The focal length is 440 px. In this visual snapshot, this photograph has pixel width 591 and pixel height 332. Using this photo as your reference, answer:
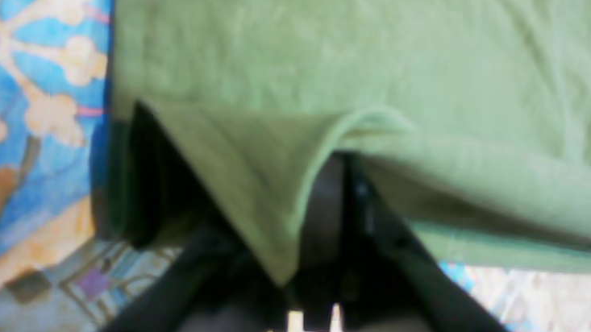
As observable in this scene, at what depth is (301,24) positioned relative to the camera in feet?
0.54

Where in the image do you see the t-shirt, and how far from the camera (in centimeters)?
(438, 30), 20.1 centimeters

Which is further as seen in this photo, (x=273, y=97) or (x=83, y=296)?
(x=273, y=97)

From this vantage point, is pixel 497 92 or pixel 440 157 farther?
pixel 497 92

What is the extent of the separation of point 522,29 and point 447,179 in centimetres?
11.8

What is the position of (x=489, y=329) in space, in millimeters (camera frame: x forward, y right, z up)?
(63, 30, -25)

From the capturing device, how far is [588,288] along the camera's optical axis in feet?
0.88

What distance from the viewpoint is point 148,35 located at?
0.451 ft

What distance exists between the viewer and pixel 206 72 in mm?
146

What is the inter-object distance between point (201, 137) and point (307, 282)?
4.7 centimetres

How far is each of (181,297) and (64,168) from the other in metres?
0.07

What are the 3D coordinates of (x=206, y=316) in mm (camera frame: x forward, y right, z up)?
(76, -16, -26)

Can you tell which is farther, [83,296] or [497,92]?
[497,92]

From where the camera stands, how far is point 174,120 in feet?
0.40

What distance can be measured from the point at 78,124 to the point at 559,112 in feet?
0.80

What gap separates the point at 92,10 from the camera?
13.0 centimetres

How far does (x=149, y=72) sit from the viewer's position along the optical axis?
5.40 inches

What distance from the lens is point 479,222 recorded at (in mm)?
192
